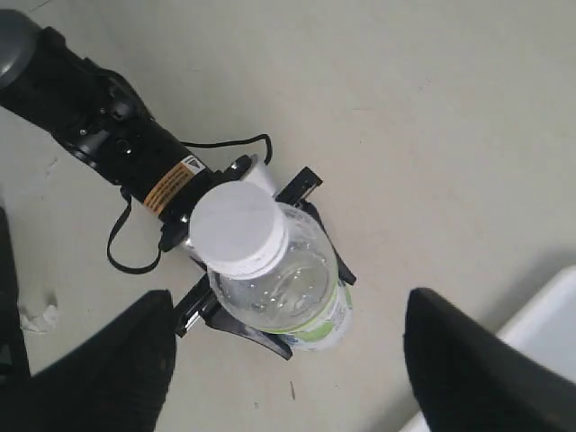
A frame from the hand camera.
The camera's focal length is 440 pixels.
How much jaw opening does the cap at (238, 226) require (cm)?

Roughly 4.2 centimetres.

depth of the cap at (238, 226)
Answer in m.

Roughly 0.182 metres.

